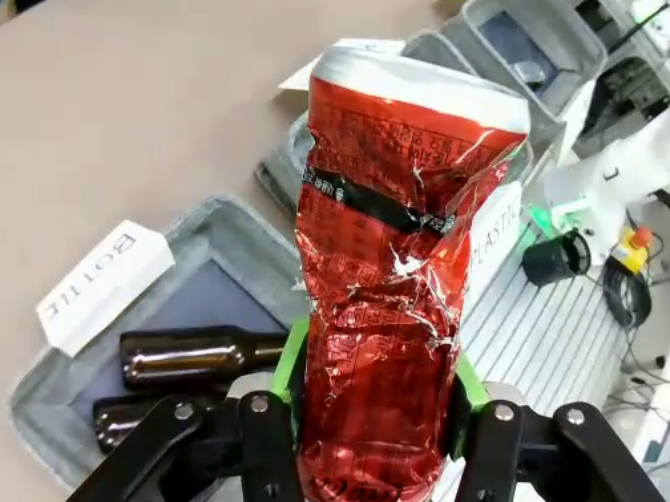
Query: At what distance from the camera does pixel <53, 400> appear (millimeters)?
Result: 384
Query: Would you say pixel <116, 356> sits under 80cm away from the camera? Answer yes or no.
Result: yes
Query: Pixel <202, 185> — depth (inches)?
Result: 20.0
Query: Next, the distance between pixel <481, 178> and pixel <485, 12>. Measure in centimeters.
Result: 77.8
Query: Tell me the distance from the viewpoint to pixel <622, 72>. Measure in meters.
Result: 1.789
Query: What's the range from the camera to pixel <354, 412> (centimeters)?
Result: 12.4
